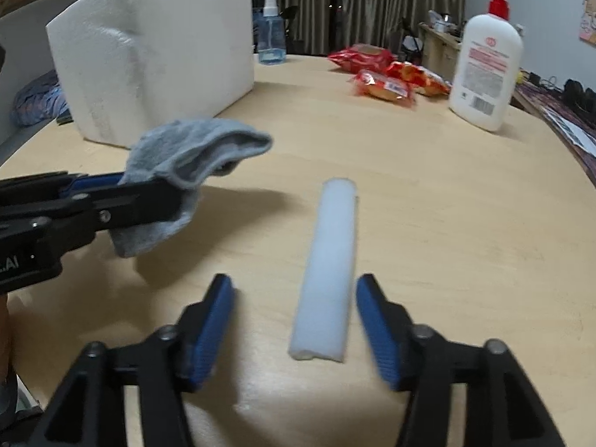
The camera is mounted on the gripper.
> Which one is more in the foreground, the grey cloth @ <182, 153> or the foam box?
The grey cloth.
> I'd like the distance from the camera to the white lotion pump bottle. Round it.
I'd estimate 0.19 m.
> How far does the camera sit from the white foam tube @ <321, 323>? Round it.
Depth: 0.11 m.
